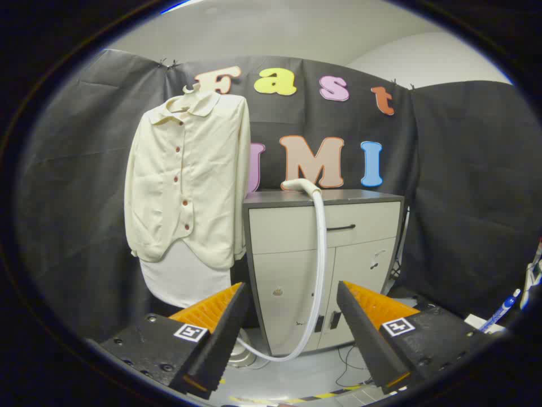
What's the z-distance of the surface at [363, 277] from the camera? -> 55.6 cm.
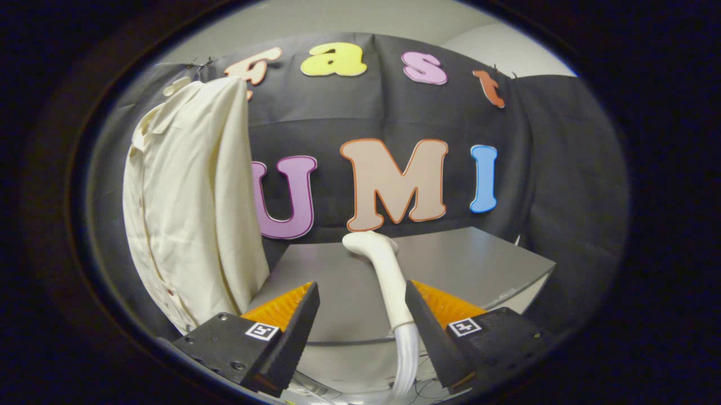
What's the z-distance of the counter at [479, 264] from the camera? -> 27.9 cm.
